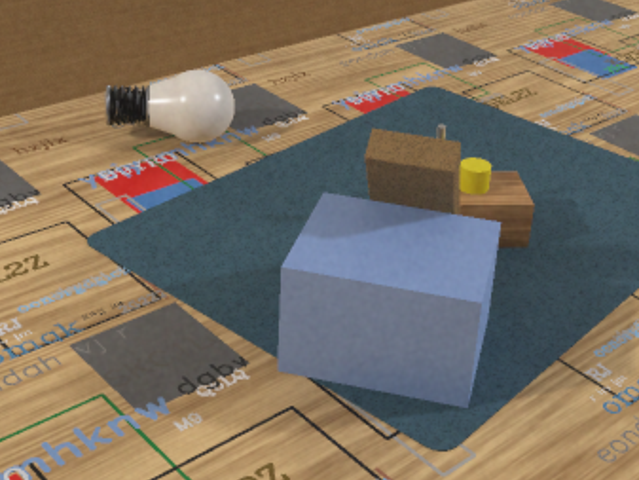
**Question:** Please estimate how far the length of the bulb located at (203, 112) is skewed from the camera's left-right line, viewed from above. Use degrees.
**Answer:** 5°

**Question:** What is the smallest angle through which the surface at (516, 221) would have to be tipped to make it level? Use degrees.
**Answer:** 90°

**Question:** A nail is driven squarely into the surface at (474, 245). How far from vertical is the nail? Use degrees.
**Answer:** 0°

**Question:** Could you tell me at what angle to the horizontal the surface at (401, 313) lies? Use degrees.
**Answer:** 90°

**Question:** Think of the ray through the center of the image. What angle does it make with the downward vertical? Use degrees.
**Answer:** 59°

